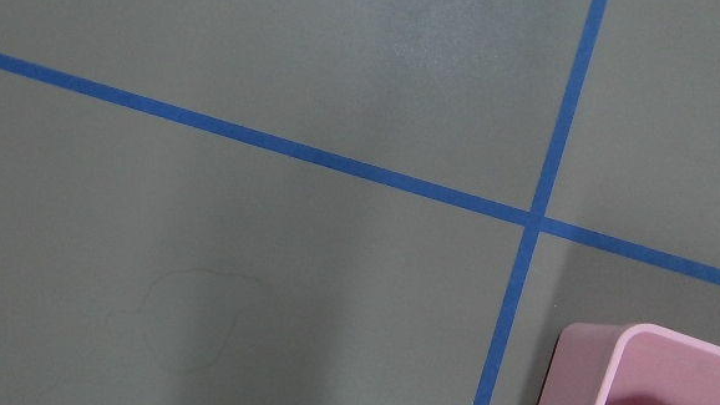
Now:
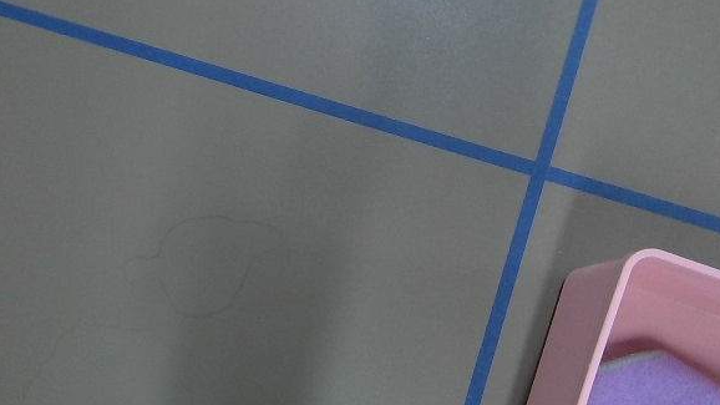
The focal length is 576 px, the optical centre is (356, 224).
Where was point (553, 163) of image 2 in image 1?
[548, 214]
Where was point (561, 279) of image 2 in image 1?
[556, 333]
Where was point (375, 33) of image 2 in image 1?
[364, 79]
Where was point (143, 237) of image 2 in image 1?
[127, 291]
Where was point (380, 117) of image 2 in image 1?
[369, 167]
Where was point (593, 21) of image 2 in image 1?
[590, 66]
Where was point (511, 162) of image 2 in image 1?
[504, 213]
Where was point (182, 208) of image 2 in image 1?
[167, 261]
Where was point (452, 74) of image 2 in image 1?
[444, 121]
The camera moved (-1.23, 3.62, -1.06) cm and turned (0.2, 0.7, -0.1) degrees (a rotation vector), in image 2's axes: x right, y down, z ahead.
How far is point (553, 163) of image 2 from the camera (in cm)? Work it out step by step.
In image 1: (548, 214)
Lens distortion: small
Without the rotation = (548, 214) rotated by (-0.2, -0.7, 0.1) degrees = (540, 216)
Shift in y = 216 - 163 = 53 px
Pixels from centre = 216 - 224 = -8 px
Depth = (focal length * move down - pixels from centre * move ahead) / shift = (576 * 3.62 - (-8) * (-1.06)) / 53 = (2085.12 - 8.48) / 53 = 2076.64 / 53 = 39.2 cm
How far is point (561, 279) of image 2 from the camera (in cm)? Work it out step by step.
In image 1: (556, 333)
Lens distortion: small
Without the rotation = (556, 333) rotated by (-0.2, -0.7, 0.1) degrees = (548, 335)
Shift in y = 335 - 279 = 56 px
Pixels from centre = 335 - 224 = 111 px
Depth = (focal length * move down - pixels from centre * move ahead) / shift = (576 * 3.62 - 111 * (-1.06)) / 56 = (2085.12 - (-117.66)) / 56 = 2202.78 / 56 = 39.3 cm
